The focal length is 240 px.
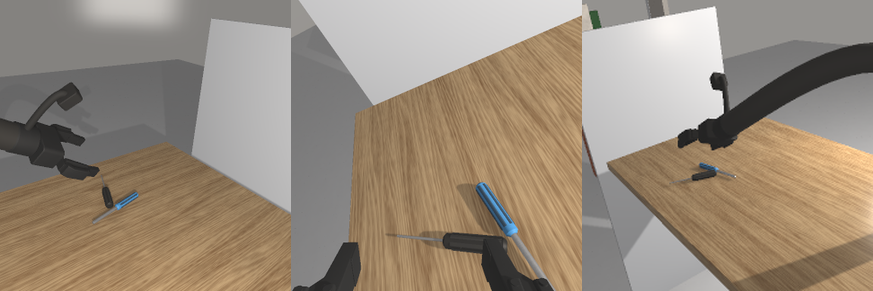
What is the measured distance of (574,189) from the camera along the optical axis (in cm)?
27.8

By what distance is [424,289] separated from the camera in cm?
25.9

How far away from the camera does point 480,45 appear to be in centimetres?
64.5

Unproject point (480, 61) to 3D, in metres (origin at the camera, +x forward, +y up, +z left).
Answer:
(0.489, 0.167, -0.086)

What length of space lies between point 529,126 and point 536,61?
148 mm

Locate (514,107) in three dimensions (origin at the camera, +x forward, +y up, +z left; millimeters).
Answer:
(386, 60, -123)

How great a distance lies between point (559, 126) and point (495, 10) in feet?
1.272

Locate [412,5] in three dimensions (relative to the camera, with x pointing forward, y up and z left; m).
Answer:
(0.544, 0.311, 0.054)

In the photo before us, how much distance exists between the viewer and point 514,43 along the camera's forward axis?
0.660m

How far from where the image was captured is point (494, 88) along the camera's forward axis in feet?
1.404

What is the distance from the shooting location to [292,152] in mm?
1968

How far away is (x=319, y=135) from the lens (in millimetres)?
1982

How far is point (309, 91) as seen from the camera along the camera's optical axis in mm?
2580

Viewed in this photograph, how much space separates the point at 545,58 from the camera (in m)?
0.431
